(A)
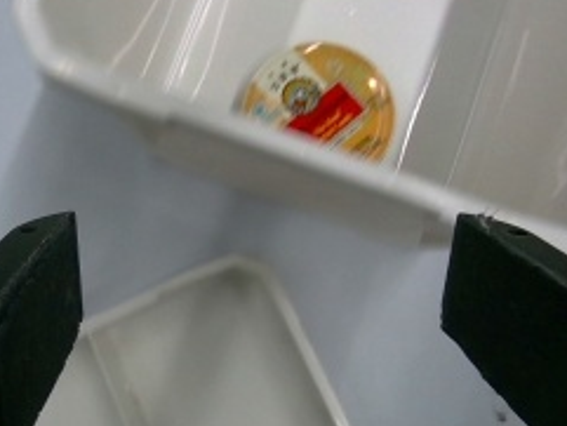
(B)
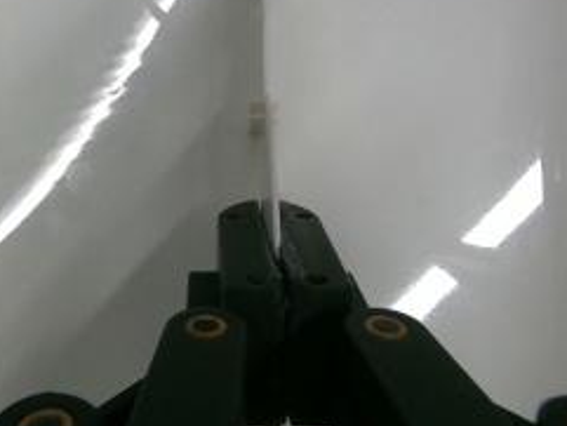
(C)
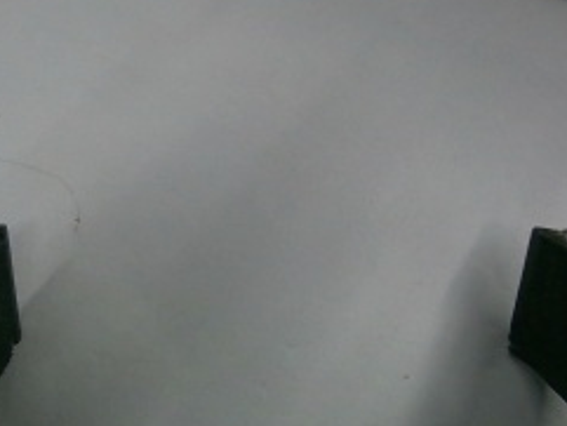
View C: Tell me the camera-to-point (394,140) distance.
approx. 4.8 in
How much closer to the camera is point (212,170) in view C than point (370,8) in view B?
1.6 in
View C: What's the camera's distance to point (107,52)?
approx. 4.9 in
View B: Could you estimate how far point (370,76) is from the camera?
approx. 6.0 in
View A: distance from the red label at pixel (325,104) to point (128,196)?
approx. 4.3 in
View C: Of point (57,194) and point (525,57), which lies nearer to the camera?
point (57,194)
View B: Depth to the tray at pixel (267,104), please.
approx. 5.7 in
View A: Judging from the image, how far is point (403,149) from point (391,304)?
approx. 3.1 in
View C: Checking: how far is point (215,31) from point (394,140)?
approx. 2.1 in
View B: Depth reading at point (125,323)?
approx. 5.4 in
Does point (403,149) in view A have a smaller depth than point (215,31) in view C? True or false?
false
